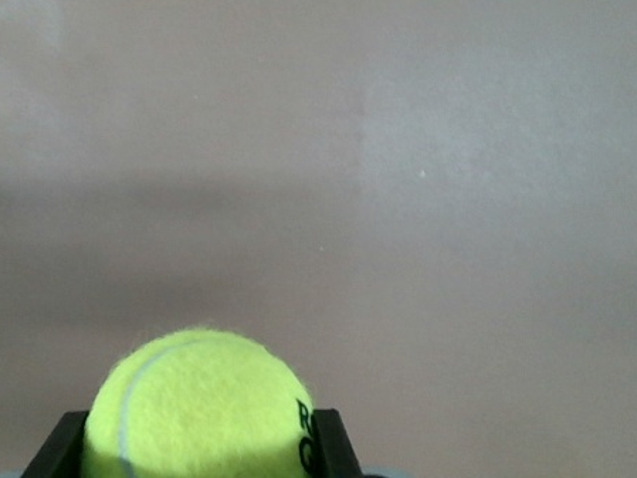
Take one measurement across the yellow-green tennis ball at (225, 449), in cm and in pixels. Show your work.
True span ≈ 5.7 cm
Endpoints: (84, 449), (311, 449)
Span in the image = 311 - 84 = 227 px
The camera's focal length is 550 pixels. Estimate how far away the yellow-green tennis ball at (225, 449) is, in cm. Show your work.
Depth = focal length × true span / span in the image = 550 × 5.7 / 227 = 13.8 cm
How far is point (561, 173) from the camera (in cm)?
45.4
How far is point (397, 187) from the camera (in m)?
0.476
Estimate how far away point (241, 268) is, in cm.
50.6
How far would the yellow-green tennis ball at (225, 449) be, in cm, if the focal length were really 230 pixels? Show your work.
Depth = focal length × true span / span in the image = 230 × 5.7 / 227 = 5.8 cm
